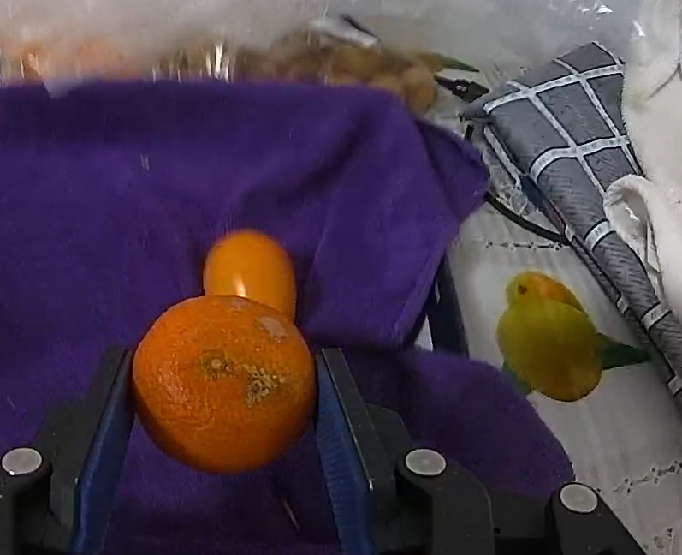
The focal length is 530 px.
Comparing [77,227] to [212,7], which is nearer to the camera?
[77,227]

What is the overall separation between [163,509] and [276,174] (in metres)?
0.14

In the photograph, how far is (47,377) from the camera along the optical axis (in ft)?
0.51

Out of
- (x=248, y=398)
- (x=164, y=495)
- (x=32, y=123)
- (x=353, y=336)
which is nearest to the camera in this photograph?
(x=248, y=398)

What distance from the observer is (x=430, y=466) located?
0.08 metres

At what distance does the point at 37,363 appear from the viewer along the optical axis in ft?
0.52

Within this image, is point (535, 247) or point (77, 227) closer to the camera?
point (77, 227)

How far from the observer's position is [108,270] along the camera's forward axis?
0.620 ft

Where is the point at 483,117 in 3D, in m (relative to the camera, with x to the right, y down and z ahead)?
(0.077, -0.080, 0.259)

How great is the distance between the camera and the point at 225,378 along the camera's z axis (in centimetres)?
10.0

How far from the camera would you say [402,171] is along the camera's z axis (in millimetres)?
212

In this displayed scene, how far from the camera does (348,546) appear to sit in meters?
0.08

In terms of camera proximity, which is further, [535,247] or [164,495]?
[535,247]

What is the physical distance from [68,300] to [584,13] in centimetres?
30.1

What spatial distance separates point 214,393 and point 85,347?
0.09 m

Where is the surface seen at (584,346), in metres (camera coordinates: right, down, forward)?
(0.104, 0.030, 0.205)

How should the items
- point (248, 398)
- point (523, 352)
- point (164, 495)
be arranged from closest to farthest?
point (248, 398) < point (164, 495) < point (523, 352)

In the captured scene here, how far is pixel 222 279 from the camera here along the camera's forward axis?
16.7cm

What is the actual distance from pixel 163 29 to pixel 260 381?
20.7 cm

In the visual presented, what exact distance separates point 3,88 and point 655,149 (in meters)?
0.33

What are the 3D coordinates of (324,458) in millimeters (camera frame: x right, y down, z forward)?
(-2, 36, 102)

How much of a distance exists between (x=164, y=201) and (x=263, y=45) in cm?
9.4

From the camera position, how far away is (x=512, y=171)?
260 mm
